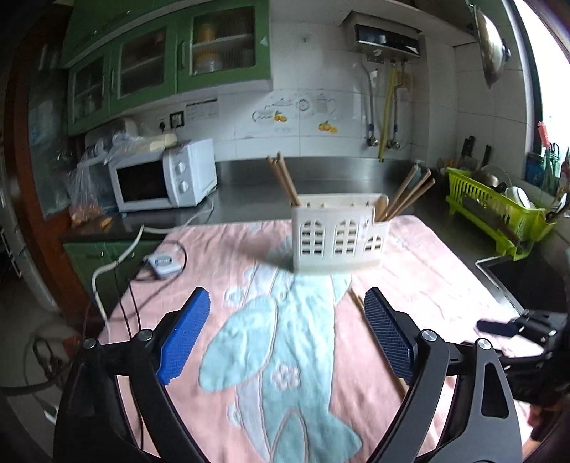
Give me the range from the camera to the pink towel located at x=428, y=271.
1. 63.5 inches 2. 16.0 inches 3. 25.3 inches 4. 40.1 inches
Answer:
2
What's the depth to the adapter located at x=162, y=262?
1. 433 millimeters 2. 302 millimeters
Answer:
1
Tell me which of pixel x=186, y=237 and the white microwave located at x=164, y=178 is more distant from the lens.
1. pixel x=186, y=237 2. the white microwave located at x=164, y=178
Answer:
2
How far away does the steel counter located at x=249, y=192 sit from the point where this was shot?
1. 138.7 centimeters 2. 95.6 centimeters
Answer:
2
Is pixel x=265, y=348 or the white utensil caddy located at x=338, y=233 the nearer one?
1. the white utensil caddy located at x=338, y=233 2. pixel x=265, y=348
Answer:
2
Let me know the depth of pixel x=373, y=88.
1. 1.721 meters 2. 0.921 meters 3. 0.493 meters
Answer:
2
